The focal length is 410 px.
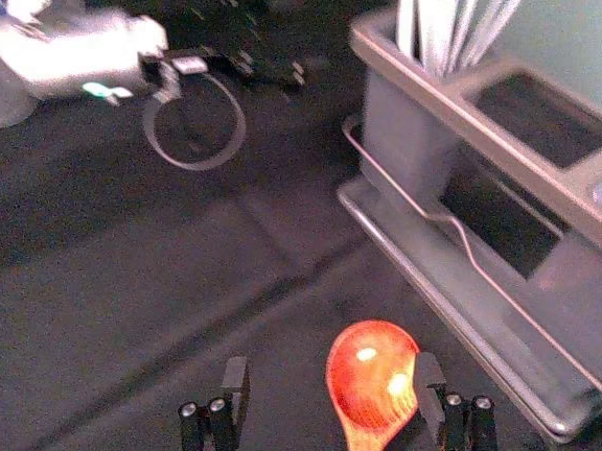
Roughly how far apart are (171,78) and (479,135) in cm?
23.8

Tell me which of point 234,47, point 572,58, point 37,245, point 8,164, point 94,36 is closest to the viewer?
point 94,36

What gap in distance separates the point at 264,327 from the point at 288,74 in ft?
0.65

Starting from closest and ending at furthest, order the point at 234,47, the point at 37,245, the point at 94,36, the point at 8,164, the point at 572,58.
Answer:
the point at 94,36 < the point at 234,47 < the point at 37,245 < the point at 8,164 < the point at 572,58

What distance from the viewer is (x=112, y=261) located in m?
0.35

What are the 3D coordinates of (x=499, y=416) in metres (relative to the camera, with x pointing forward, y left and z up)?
(0.272, -0.131, -0.127)

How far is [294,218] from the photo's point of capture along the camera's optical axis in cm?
36.4

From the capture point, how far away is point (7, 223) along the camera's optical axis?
373mm

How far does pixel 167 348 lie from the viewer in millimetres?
305

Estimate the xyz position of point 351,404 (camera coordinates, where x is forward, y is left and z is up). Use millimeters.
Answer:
(265, -33, -115)

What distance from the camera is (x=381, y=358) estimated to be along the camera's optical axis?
0.881 ft

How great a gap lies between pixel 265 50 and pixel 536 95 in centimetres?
39.1

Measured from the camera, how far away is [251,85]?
340mm

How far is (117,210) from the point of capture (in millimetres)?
376

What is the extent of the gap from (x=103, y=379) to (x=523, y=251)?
34.5cm

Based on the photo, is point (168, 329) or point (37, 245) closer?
point (168, 329)

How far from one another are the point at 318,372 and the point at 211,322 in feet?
0.29

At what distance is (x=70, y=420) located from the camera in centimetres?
28.1

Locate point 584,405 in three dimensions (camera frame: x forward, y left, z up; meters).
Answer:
(0.255, -0.176, -0.112)

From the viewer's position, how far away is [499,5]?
0.669ft

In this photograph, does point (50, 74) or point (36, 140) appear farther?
point (36, 140)

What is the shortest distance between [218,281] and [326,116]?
0.709ft
